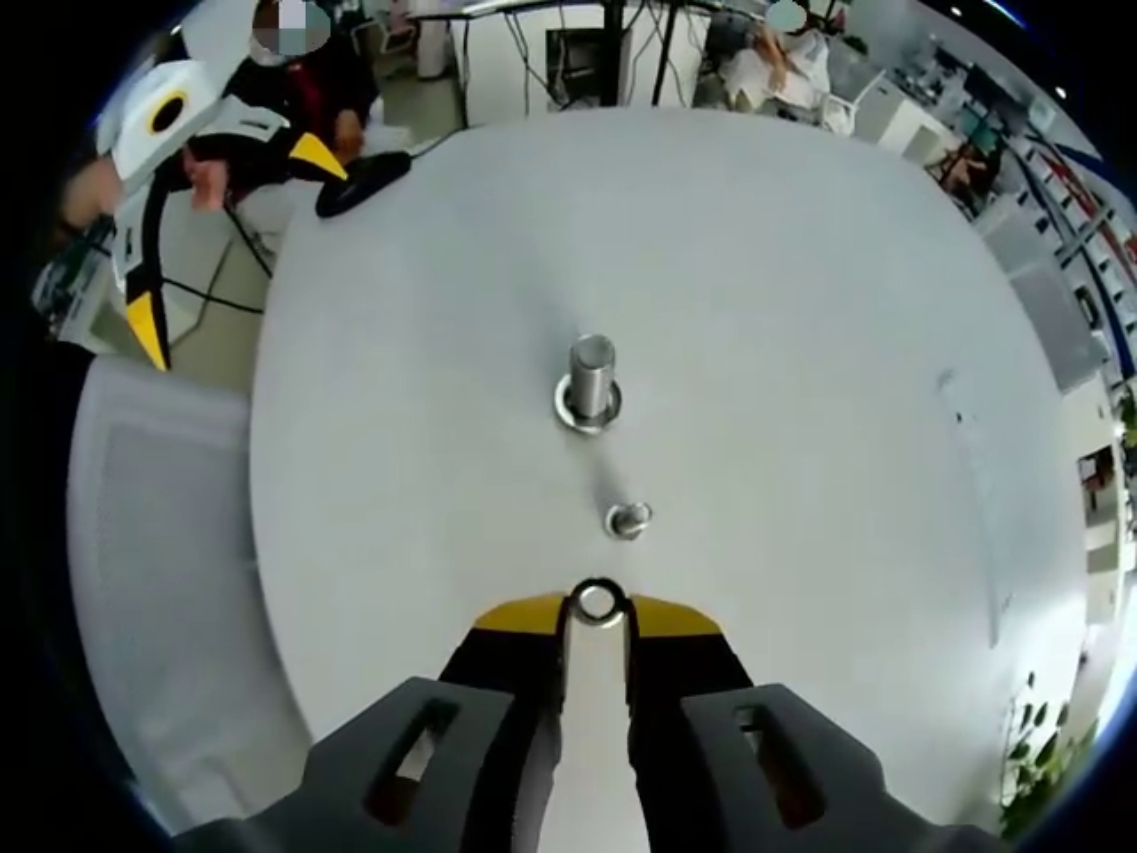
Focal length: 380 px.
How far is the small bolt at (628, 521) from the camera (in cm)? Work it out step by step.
True size ≈ 2.5 cm
Opposite edges: (604, 521), (651, 521)
Size in the image = 651 − 604 = 47 px
Depth = focal length × true size / size in the image = 380 × 2.5 / 47 = 20.2 cm
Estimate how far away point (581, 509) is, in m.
0.20
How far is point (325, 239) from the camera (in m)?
0.27
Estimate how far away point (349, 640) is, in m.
0.17
